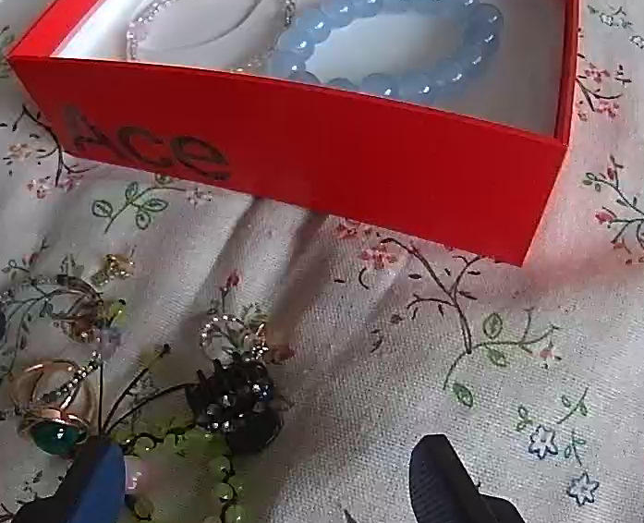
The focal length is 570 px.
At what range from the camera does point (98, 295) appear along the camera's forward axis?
0.179 m

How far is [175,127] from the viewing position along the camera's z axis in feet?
0.570

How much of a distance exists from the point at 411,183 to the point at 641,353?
8.6cm

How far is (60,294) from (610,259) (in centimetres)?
18.4

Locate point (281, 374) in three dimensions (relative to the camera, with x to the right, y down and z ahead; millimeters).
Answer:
(-12, 32, 161)

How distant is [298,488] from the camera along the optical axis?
0.136 metres

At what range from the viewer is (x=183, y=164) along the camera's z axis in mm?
193

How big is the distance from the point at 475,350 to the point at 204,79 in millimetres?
105

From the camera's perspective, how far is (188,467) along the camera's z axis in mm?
149

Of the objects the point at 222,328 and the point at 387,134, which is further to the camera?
the point at 222,328

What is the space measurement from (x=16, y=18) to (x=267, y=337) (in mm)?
243

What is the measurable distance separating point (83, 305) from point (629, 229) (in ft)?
0.617

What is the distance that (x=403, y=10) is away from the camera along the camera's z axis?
0.181 m

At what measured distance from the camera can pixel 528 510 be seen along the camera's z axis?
0.132m

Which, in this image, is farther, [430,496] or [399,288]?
[399,288]

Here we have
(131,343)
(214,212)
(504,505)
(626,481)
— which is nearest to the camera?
(504,505)

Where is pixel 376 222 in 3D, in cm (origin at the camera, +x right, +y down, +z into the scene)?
(1.8, -1.3, 18.2)

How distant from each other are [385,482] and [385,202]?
3.20 inches

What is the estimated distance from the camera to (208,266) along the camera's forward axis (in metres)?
0.183

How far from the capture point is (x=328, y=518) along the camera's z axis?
13.2 centimetres

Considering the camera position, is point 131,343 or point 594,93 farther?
point 594,93

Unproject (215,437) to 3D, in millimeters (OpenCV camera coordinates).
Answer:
(-30, 49, 152)

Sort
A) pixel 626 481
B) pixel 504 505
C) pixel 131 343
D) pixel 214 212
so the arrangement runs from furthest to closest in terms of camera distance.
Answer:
pixel 214 212, pixel 131 343, pixel 626 481, pixel 504 505
